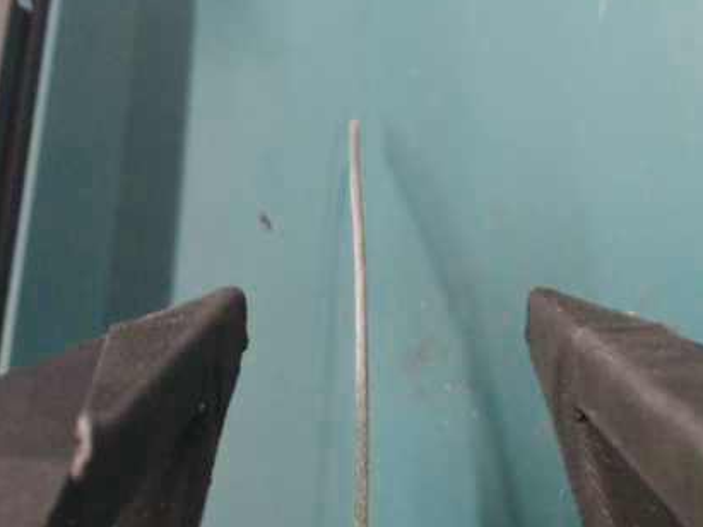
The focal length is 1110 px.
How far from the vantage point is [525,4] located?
0.844 ft

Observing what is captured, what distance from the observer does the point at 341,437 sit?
0.221 m

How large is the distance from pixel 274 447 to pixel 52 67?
10.6 centimetres

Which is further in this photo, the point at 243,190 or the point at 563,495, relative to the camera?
the point at 243,190

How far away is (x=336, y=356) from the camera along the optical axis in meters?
0.227

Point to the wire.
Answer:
(361, 361)

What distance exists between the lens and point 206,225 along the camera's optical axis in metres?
0.241

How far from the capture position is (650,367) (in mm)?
106

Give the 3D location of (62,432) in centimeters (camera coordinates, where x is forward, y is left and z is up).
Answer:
(8.7, 2.3, -1.3)

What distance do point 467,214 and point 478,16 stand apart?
51 millimetres

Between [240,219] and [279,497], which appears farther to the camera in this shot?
[240,219]

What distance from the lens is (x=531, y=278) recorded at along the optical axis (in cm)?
23.1

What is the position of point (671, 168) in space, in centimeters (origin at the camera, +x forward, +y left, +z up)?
(23.8, -6.9, 2.0)

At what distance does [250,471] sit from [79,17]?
11.8 cm

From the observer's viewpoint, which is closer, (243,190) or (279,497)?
(279,497)

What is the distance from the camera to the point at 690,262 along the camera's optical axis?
230 mm

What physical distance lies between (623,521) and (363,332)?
11.0 centimetres

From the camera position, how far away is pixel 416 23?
258 mm
